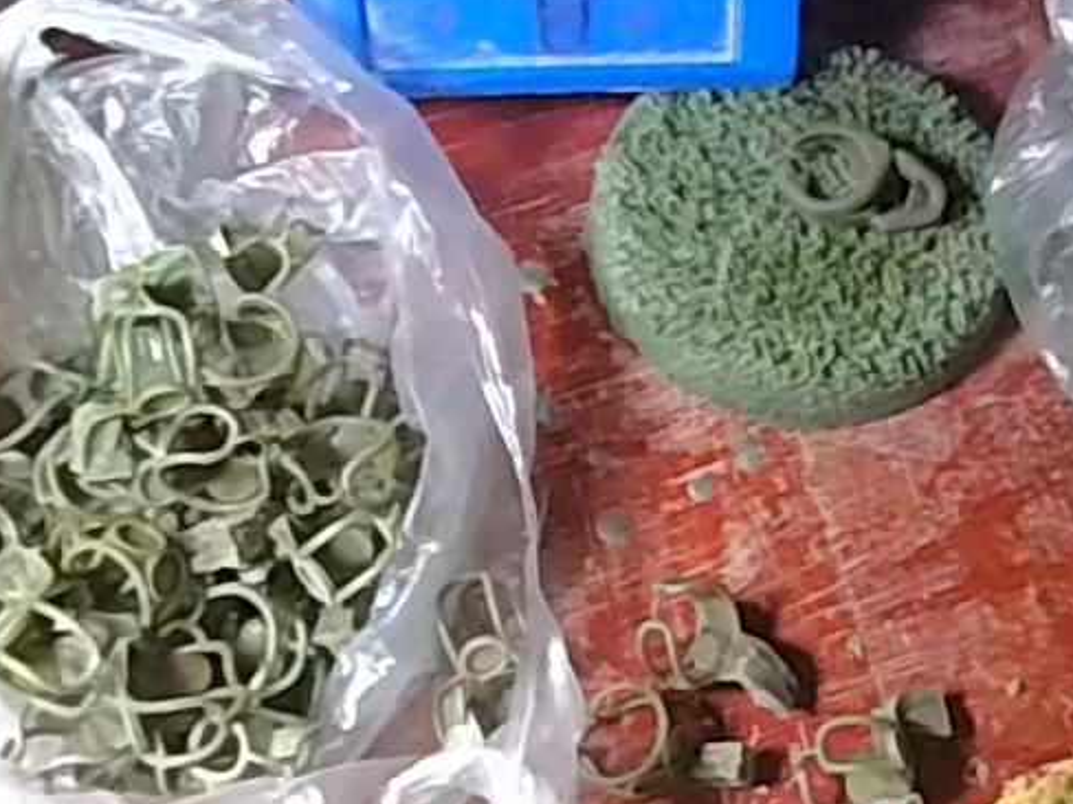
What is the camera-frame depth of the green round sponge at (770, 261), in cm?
32.8
